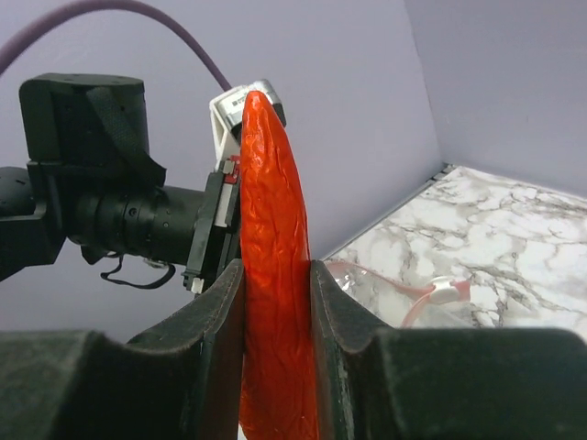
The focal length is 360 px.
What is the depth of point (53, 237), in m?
0.236
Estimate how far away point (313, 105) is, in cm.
65.9
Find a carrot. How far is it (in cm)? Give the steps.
Position in the image: (278, 394)
Endpoints: (244, 267), (309, 264)
Size in the image = √((309 - 244)² + (267 - 264)²) = 65 px
Physical size ≈ 2.4 cm
Distance from the camera = focal length · physical size / size in the image = 360 · 2.4 / 65 = 13.3 cm
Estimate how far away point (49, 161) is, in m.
0.223
